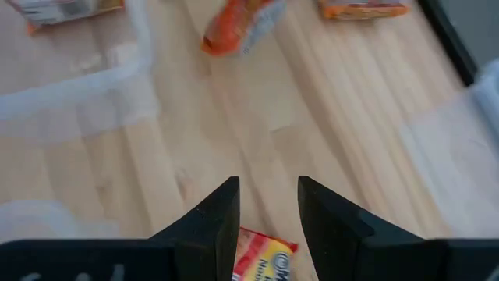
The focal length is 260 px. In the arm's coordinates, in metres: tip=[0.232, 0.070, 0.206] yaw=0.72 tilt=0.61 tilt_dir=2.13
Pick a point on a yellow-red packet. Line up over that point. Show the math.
Yellow-red packet: at (263, 260)
Spot straight below the gripper: (236, 198)
Error right in the image ≈ 0.029 m
Error up in the image ≈ -0.069 m
Image right, in the arm's axes = (cos(yaw), sin(yaw)) = (cos(0.72), sin(0.72)) = (0.752, 0.659)
Image up, in the arm's axes = (-sin(yaw), cos(yaw)) = (-0.659, 0.752)
Move = error right × image right + error up × image up = 0.029 × (0.752, 0.659) + (-0.069) × (-0.659, 0.752) = (0.067, -0.033) m
New position = tip + move = (0.232, 0.070) + (0.067, -0.033) = (0.299, 0.037) m
Length of the move = √(0.067² + (-0.033)²) = 0.075 m
Already lined up (within 0.02 m)? 0.075 ≥ 0.02, so no
